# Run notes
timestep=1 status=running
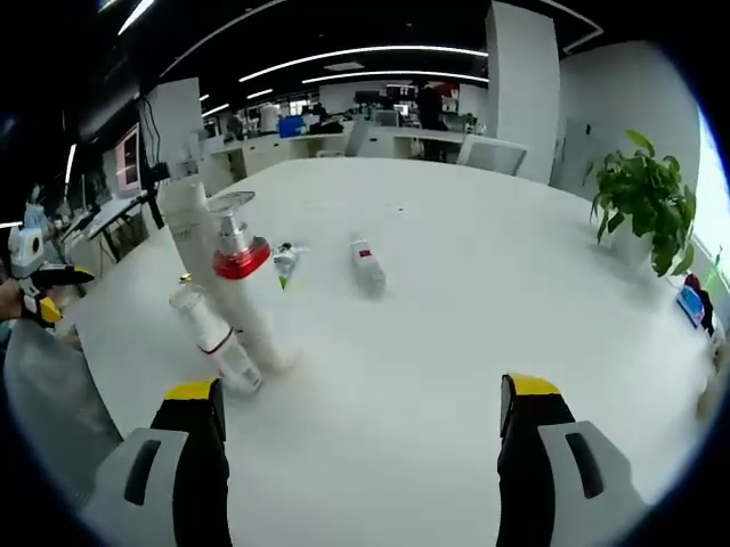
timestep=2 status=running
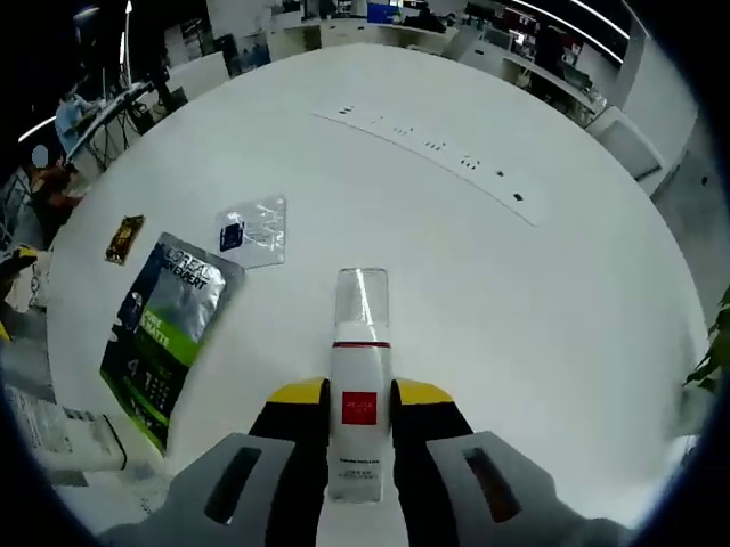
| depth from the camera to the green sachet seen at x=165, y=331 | 13 centimetres |
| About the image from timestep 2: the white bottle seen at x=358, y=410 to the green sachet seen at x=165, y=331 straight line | 15 centimetres |
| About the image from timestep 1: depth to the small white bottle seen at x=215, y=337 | 14 centimetres |
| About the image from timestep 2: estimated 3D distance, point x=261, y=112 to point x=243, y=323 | 31 centimetres |
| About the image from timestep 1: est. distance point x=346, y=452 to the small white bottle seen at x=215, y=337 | 13 centimetres |
